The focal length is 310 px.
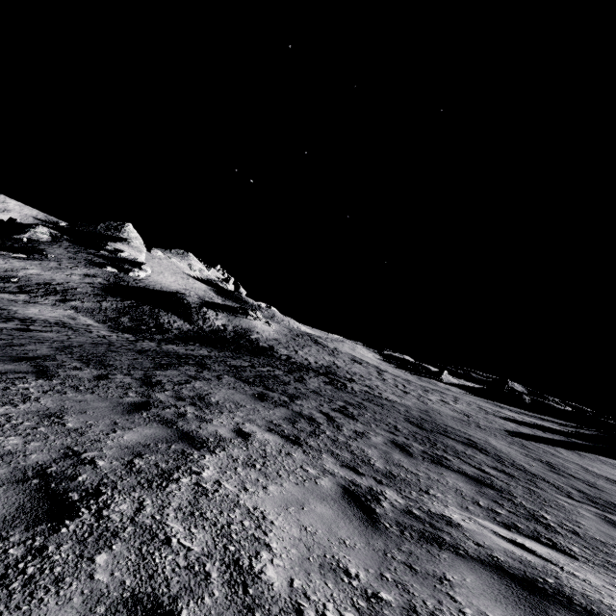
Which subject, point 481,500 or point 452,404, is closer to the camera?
point 481,500

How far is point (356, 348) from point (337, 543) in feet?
203

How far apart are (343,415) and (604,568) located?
6252 mm

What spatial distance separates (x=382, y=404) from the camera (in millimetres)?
13914

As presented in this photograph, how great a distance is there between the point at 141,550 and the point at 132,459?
160 centimetres

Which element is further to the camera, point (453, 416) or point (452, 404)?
point (452, 404)

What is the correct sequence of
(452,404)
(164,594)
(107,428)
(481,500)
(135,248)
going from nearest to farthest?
(164,594) < (107,428) < (481,500) < (452,404) < (135,248)

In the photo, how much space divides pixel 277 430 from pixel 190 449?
2.56 metres

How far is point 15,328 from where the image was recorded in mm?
12242

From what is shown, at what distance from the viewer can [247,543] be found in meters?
2.42

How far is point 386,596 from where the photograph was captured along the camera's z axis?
225 centimetres

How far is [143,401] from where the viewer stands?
6039mm

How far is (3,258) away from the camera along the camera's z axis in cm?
3666

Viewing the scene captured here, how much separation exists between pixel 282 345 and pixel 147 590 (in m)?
33.7

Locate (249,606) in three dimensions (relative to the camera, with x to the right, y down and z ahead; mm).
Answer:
(-346, 1776, 1830)

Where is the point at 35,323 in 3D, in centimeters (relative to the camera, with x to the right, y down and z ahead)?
(-1321, 77, 1491)

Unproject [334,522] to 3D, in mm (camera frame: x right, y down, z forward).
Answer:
(273, 2211, 3180)

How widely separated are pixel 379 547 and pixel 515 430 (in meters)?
19.4

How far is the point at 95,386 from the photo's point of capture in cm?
633

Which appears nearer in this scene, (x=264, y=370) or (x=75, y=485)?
(x=75, y=485)

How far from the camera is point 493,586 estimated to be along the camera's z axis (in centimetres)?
261

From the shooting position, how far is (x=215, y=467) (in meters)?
3.69

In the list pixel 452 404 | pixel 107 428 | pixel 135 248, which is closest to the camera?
pixel 107 428
